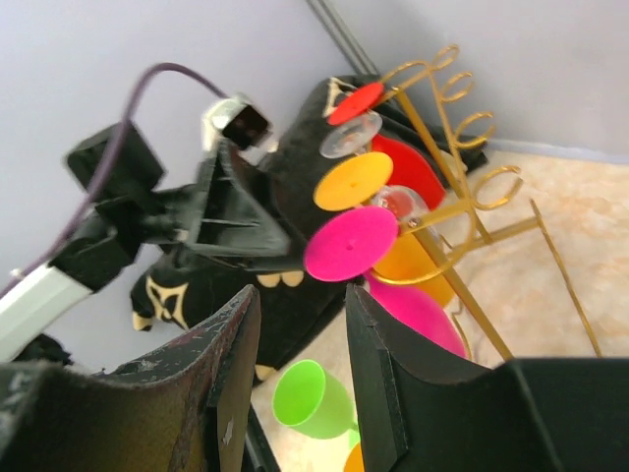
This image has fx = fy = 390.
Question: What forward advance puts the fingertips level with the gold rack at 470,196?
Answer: 10.6 centimetres.

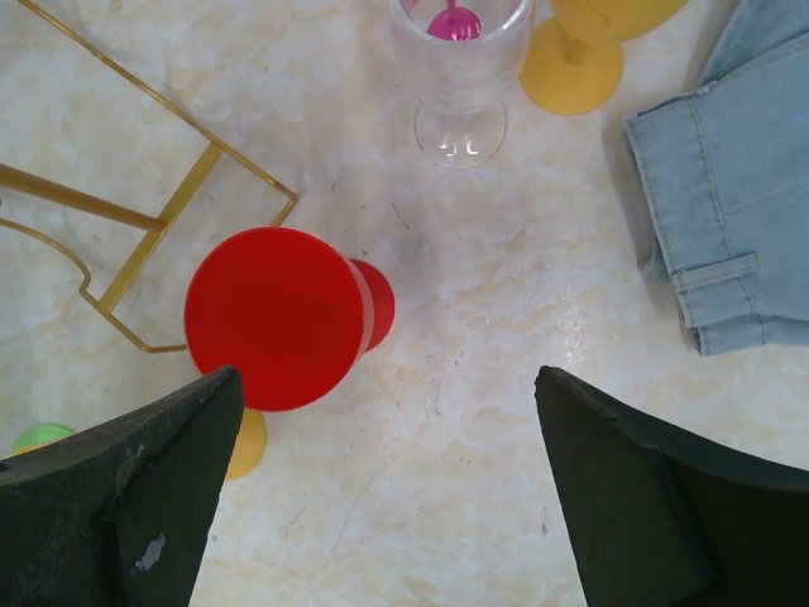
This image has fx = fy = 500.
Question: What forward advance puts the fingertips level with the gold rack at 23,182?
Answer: 11.6 centimetres.

